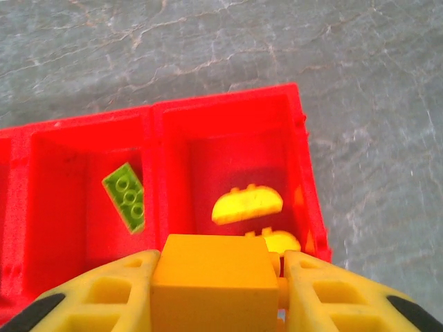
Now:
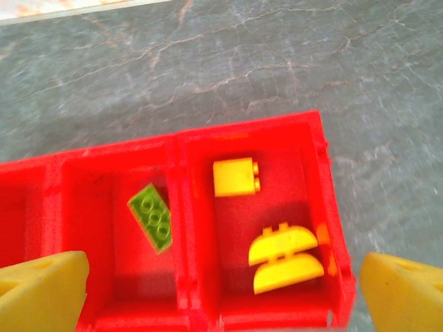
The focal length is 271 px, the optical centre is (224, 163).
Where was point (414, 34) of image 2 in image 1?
[391, 23]
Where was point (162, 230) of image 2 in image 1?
[137, 210]
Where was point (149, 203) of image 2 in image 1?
[124, 182]
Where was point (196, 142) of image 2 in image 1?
[172, 114]
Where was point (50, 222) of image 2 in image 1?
[14, 196]
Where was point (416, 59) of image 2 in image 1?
[393, 46]
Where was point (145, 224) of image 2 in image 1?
[119, 203]
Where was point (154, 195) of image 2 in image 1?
[129, 174]
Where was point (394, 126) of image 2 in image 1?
[372, 109]
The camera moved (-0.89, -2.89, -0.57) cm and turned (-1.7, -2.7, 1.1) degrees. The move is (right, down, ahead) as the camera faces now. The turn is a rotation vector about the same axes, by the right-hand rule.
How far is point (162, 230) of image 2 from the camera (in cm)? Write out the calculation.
In image 1: (137, 210)
Lens distortion: small
Without the rotation = (137, 210) rotated by (1.7, 2.7, -1.1) degrees = (152, 203)
Shift in y = 203 - 230 = -27 px
Pixels from centre = 203 - 163 = 40 px
Depth = (focal length * move down - pixels from centre * move ahead) / shift = (271 * (-2.89) - 40 * (-0.57)) / (-27) = (-783.19 - (-22.8)) / (-27) = -760.39 / (-27) = 28.2 cm
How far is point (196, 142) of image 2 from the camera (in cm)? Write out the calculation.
In image 1: (172, 114)
Lens distortion: small
Without the rotation = (172, 114) rotated by (1.7, 2.7, -1.1) degrees = (184, 107)
Shift in y = 107 - 142 = -35 px
Pixels from centre = 107 - 163 = -56 px
Depth = (focal length * move down - pixels from centre * move ahead) / shift = (271 * (-2.89) - (-56) * (-0.57)) / (-35) = (-783.19 - 31.92) / (-35) = -815.11 / (-35) = 23.3 cm
